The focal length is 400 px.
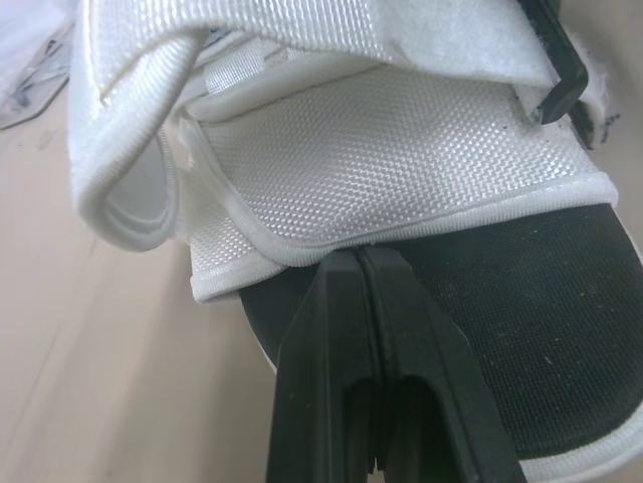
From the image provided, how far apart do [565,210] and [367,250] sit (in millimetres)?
50

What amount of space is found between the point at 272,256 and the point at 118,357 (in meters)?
0.096

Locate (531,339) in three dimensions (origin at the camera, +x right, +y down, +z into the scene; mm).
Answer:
(43, 20, 80)

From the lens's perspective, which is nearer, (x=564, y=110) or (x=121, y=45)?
(x=121, y=45)

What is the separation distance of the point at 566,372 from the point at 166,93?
0.090 metres

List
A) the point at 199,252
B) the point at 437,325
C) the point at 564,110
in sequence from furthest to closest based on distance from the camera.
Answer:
the point at 199,252 → the point at 564,110 → the point at 437,325

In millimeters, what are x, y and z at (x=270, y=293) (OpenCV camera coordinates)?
(-14, 15, 109)

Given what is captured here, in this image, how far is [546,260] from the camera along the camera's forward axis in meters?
0.088

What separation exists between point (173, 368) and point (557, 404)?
0.116 m

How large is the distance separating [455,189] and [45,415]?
0.574ft

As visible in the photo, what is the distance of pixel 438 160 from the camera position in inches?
3.65

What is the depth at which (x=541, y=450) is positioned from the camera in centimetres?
7.2

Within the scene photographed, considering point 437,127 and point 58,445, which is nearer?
point 437,127

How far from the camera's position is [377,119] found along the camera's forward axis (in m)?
0.098

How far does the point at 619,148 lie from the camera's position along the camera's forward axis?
0.099 m

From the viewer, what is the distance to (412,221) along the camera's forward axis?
3.58 inches

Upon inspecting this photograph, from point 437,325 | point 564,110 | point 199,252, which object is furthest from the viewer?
point 199,252

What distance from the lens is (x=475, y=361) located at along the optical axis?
0.196ft

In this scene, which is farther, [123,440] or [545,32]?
[123,440]

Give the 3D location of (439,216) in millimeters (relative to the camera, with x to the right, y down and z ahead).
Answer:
(27, -5, 90)

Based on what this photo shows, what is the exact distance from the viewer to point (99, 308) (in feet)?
0.589

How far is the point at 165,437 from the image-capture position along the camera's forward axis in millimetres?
124

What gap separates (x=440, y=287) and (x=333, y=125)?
4.8cm
